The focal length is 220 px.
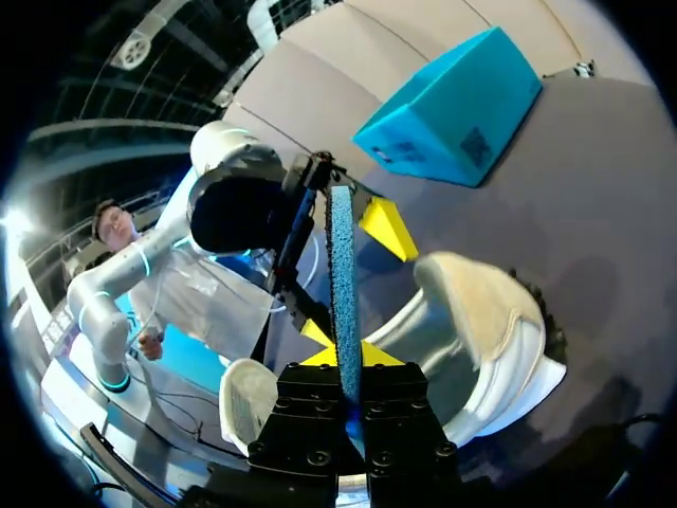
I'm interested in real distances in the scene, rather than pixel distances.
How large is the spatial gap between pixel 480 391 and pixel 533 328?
3.5cm

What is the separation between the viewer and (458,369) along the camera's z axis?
155mm

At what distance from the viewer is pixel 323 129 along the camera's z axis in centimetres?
149.7

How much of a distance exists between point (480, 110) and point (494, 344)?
294mm

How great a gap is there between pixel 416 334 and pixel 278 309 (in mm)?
679

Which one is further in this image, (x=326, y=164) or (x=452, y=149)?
(x=452, y=149)

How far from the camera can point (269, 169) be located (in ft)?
0.599

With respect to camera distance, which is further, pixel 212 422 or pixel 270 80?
pixel 212 422

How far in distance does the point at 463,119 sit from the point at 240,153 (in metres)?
0.265

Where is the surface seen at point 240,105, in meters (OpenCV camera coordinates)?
(-0.923, -1.268, 1.322)

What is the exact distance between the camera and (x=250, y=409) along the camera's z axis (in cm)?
9.6

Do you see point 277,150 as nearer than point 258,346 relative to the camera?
No

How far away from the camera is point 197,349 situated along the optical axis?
1921mm

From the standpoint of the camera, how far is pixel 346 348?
0.067 metres

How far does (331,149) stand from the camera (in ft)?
5.254

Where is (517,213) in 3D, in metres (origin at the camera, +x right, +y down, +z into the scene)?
(0.171, -0.049, 0.183)

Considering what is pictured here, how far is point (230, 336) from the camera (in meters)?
0.719
